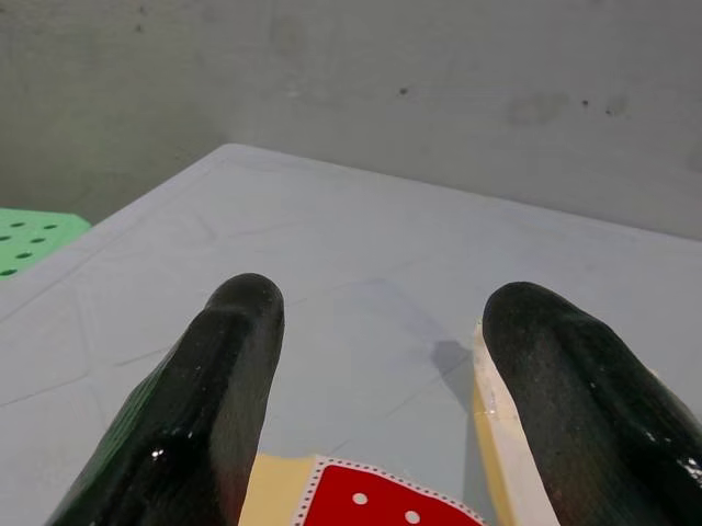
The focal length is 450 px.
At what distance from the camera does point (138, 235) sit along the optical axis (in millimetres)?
365

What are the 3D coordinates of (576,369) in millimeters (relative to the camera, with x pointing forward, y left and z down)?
(68, -34, 16)

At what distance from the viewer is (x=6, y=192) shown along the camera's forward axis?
0.84 metres

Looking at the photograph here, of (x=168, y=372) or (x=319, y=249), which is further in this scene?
(x=319, y=249)

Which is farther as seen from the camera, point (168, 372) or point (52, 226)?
point (52, 226)

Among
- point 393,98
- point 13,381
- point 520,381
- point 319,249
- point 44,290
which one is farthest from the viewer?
point 393,98

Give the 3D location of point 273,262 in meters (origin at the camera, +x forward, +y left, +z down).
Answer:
(0.366, 0.067, 0.000)

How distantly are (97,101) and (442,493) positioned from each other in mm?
860

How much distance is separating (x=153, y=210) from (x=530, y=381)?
1.315 ft

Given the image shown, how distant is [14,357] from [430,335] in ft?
0.80

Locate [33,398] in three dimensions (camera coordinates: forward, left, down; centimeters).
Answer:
(20.7, 15.1, 6.3)

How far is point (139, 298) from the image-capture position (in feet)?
0.95

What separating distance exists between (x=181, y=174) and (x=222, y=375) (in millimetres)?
504

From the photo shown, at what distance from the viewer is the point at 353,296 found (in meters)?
0.34

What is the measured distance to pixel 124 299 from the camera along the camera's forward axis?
28.5cm

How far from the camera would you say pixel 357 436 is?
0.23 m

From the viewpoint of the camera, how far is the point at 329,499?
0.17 metres

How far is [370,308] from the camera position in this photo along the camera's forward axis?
33.2 centimetres

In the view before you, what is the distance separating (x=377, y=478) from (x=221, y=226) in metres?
0.29

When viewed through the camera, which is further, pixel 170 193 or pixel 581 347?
pixel 170 193

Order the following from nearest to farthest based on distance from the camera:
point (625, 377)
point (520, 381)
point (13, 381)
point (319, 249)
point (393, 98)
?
point (625, 377) → point (520, 381) → point (13, 381) → point (319, 249) → point (393, 98)

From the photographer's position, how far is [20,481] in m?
0.17

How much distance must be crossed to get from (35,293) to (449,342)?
10.62 inches
